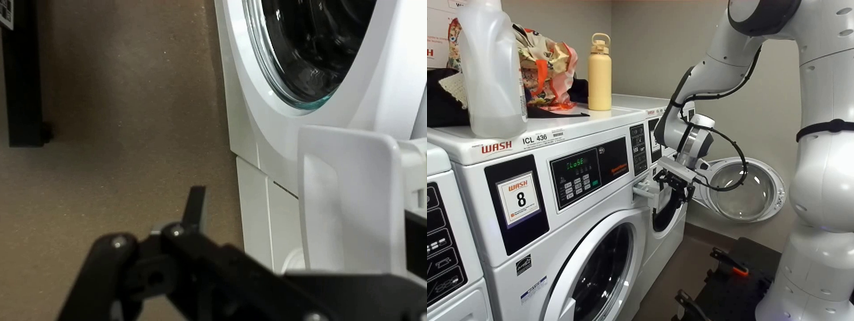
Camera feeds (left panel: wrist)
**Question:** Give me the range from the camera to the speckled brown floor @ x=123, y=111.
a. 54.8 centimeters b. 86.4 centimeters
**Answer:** b

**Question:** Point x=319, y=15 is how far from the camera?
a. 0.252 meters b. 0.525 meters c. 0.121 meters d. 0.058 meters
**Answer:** b

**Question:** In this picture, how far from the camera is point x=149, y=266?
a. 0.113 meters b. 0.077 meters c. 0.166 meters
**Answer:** a

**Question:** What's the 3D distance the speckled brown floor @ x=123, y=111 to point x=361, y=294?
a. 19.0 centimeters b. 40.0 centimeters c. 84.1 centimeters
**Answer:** c

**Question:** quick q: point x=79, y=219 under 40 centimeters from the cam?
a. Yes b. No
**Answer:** b

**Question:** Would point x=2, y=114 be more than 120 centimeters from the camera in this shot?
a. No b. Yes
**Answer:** a

